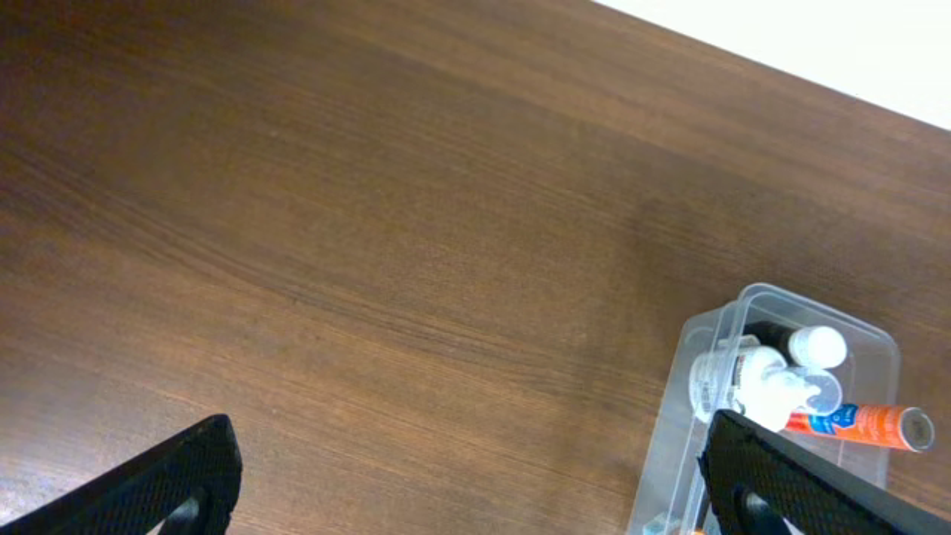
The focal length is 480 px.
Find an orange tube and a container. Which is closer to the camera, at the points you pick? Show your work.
Orange tube: pixel (886, 425), depth ~ 31.5 cm
Container: pixel (664, 465), depth ~ 42.4 cm
Compare the depths: 31.5 < 42.4
Answer: orange tube
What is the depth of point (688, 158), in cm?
50.4
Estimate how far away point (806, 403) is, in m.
0.313
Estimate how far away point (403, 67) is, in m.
0.492
